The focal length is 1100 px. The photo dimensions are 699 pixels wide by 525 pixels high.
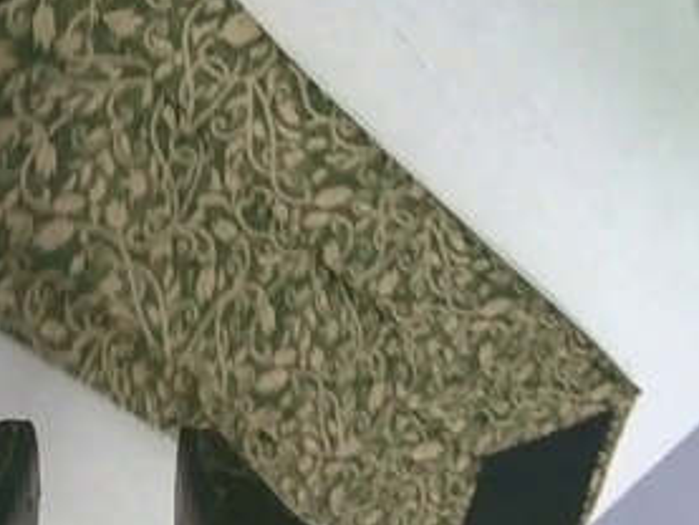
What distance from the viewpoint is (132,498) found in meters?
0.23

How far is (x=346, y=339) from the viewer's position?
0.769 feet

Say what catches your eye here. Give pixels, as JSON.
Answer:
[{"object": "tie", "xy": [71, 137]}]

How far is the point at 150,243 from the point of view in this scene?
0.19 m

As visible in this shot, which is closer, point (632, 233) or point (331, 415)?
point (331, 415)

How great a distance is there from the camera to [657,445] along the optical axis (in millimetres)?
345

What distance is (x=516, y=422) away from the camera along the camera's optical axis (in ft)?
0.95

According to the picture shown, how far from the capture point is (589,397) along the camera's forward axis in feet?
0.99

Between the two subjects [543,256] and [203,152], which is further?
[543,256]

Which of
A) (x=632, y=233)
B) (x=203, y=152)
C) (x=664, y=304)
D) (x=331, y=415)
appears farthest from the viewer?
(x=664, y=304)

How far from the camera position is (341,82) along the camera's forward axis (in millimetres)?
199

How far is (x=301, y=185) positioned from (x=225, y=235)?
1.7cm

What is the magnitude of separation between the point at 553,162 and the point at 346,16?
0.07m

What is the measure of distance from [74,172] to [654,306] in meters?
0.18

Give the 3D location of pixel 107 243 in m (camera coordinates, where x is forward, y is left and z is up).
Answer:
(0.181, 0.041, 0.003)

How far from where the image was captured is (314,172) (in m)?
0.21

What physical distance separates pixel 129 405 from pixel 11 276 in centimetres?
4.3

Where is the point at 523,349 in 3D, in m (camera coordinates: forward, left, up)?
(0.275, -0.040, -0.021)
